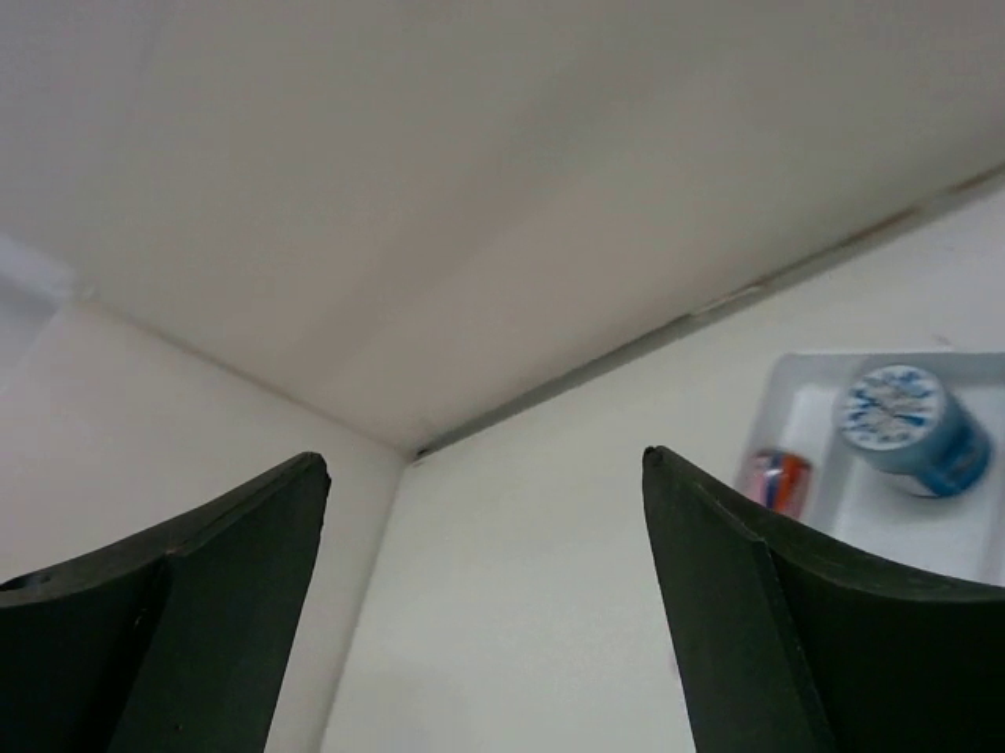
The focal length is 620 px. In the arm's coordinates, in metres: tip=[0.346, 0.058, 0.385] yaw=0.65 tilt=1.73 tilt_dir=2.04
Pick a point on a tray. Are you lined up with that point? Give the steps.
Tray: at (950, 537)
Where the gripper would land if it went straight down: below the picture
Error right in the picture ~ 0.036 m
Error up in the picture ~ 0.137 m
Picture right, in the arm's axes = (cos(yaw), sin(yaw)) = (cos(0.65), sin(0.65)) = (0.796, 0.605)
Picture up, in the arm's axes = (-sin(yaw), cos(yaw)) = (-0.605, 0.796)
Move = error right * picture right + error up * picture up = 0.036 * (0.796, 0.605) + 0.137 * (-0.605, 0.796) = (-0.054, 0.131) m
New position = tip + move = (0.346, 0.058) + (-0.054, 0.131) = (0.292, 0.189) m
Length of the move = sqrt((-0.054)**2 + 0.131**2) = 0.142 m
Lined up (within 0.02 m)? 0.142 >= 0.02, so no
